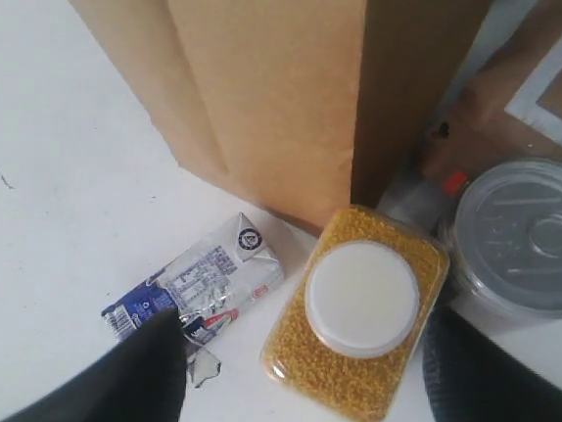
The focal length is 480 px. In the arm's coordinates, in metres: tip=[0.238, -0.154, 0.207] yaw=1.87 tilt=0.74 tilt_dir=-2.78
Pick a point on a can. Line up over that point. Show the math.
Can: at (531, 240)
Where the gripper would land: (314, 365)
Error right in the image ≈ 0.096 m
Error up in the image ≈ 0.055 m
Image right, in the arm's axes = (cos(yaw), sin(yaw)) = (cos(1.87), sin(1.87)) = (-0.295, 0.956)
Image up, in the arm's axes = (-sin(yaw), cos(yaw)) = (-0.956, -0.295)
Move = error right * image right + error up * image up = 0.096 * (-0.295, 0.956) + 0.055 * (-0.956, -0.295) = (-0.081, 0.076) m
Target = tip + move = (0.238, -0.154) + (-0.081, 0.076) = (0.157, -0.078) m
Length of the move = sqrt((-0.081)^2 + 0.076^2) = 0.111 m
Lined up before moving (within 0.02 m)? 0.111 >= 0.02, so no
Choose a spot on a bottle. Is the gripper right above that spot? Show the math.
Bottle: at (356, 313)
Where the gripper would land: (314, 365)
Error right in the image ≈ 0.015 m
Error up in the image ≈ 0.015 m
Image right, in the arm's axes = (cos(yaw), sin(yaw)) = (cos(1.87), sin(1.87)) = (-0.295, 0.956)
Image up, in the arm's axes = (-sin(yaw), cos(yaw)) = (-0.956, -0.295)
Move = error right * image right + error up * image up = 0.015 * (-0.295, 0.956) + 0.015 * (-0.956, -0.295) = (-0.019, 0.010) m
Target = tip + move = (0.238, -0.154) + (-0.019, 0.010) = (0.219, -0.144) m
Length of the move = sqrt((-0.019)^2 + 0.010^2) = 0.021 m
Lined up (within 0.02 m)? 0.021 >= 0.02, so no
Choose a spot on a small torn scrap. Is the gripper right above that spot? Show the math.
Small torn scrap: at (204, 363)
Where the gripper would land: (314, 365)
Error right in the image ≈ -0.077 m
Error up in the image ≈ 0.012 m
Image right, in the arm's axes = (cos(yaw), sin(yaw)) = (cos(1.87), sin(1.87)) = (-0.295, 0.956)
Image up, in the arm's axes = (-sin(yaw), cos(yaw)) = (-0.956, -0.295)
Move = error right * image right + error up * image up = -0.077 * (-0.295, 0.956) + 0.012 * (-0.956, -0.295) = (0.011, -0.077) m
Target = tip + move = (0.238, -0.154) + (0.011, -0.077) = (0.249, -0.231) m
Length of the move = sqrt(0.011^2 + (-0.077)^2) = 0.078 m
Lined up (within 0.02 m)? 0.078 >= 0.02, so no
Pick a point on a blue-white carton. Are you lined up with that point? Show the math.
Blue-white carton: at (198, 284)
Where the gripper would land: (314, 365)
Error right in the image ≈ -0.071 m
Error up in the image ≈ 0.052 m
Image right, in the arm's axes = (cos(yaw), sin(yaw)) = (cos(1.87), sin(1.87)) = (-0.295, 0.956)
Image up, in the arm's axes = (-sin(yaw), cos(yaw)) = (-0.956, -0.295)
Move = error right * image right + error up * image up = -0.071 * (-0.295, 0.956) + 0.052 * (-0.956, -0.295) = (-0.029, -0.083) m
Target = tip + move = (0.238, -0.154) + (-0.029, -0.083) = (0.209, -0.237) m
Length of the move = sqrt((-0.029)^2 + (-0.083)^2) = 0.088 m
Lined up (within 0.02 m)? 0.088 >= 0.02, so no
